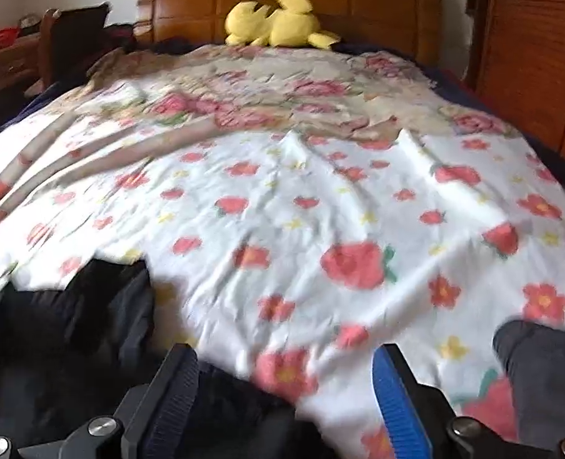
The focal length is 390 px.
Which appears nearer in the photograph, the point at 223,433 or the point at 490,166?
the point at 223,433

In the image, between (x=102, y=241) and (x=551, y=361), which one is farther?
(x=102, y=241)

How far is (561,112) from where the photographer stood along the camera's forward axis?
72.3 cm

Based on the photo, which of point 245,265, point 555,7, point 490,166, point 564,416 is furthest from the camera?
point 555,7

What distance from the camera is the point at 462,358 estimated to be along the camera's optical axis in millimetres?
272

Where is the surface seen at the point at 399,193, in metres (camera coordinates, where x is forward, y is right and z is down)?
(0.509, 0.160, -0.051)

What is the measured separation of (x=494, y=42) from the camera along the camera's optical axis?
1109 mm

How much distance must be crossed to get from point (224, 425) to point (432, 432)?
168 millimetres

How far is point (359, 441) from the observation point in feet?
0.724

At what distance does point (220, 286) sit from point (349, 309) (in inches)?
4.84

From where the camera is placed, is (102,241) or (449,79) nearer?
(102,241)

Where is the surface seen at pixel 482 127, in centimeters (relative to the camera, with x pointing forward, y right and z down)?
(64.7, 37.9, -20.1)

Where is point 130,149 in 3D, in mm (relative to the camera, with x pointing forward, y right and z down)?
(620, -262, -141)

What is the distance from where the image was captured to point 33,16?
1.584 m

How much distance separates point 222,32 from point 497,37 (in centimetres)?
114.8

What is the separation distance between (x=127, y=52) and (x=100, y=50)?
0.428 feet

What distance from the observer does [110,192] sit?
52.1 cm

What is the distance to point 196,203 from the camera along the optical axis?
494 millimetres

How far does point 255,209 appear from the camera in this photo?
0.477 m

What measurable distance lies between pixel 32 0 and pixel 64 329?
2.261m

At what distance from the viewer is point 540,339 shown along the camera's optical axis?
0.197 meters

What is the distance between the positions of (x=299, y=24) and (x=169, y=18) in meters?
0.648

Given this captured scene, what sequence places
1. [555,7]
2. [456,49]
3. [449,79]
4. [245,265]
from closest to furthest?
[245,265], [555,7], [449,79], [456,49]
